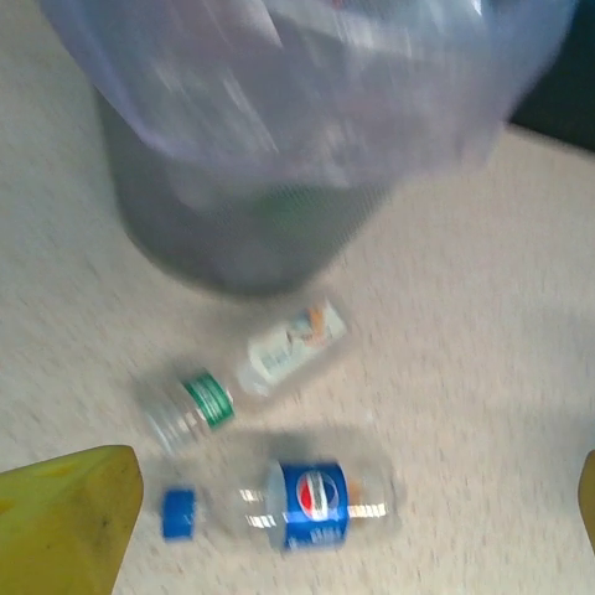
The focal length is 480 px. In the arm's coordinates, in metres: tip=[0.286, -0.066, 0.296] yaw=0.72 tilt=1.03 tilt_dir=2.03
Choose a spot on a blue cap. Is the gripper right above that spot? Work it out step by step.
Blue cap: pixel (179, 513)
Where the gripper would land: (197, 533)
Gap right in the image ≈ -0.017 m
Gap up in the image ≈ 0.010 m
Image right, in the arm's axes = (cos(yaw), sin(yaw)) = (cos(0.72), sin(0.72)) = (0.752, 0.659)
Image up, in the arm's axes = (-sin(yaw), cos(yaw)) = (-0.659, 0.752)
Move = gap right × image right + gap up × image up = -0.017 × (0.752, 0.659) + 0.010 × (-0.659, 0.752) = (-0.019, -0.004) m
New position = tip + move = (0.286, -0.066) + (-0.019, -0.004) = (0.267, -0.070) m
Length of the move = √((-0.019)² + (-0.004)²) = 0.019 m
Lined up (within 0.02 m)? 0.019 < 0.02, so yes
